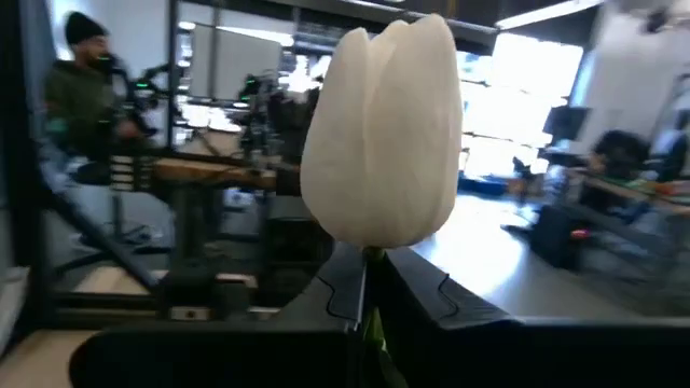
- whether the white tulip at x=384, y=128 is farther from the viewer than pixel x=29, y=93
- no
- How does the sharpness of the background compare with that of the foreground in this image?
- The background is noticeably blurred, whereas the foreground is comparatively sharp.
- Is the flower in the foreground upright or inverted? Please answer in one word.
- Upright
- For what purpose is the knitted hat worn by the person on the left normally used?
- It is normally worn to keep the head warm.
